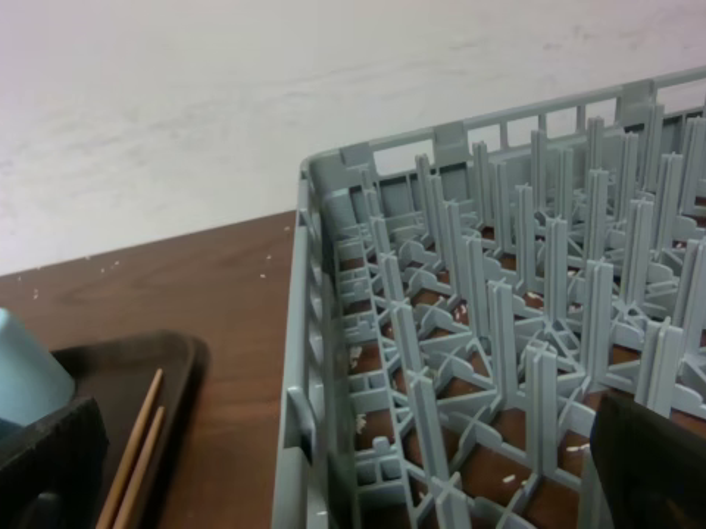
[request] Give the coordinates of the light-blue cup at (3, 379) relative to where the fingertips meet when the gripper is closed, in cm, camera axes x right, y down, z forward.
[reply] (-25.0, 5.0, 24.7)
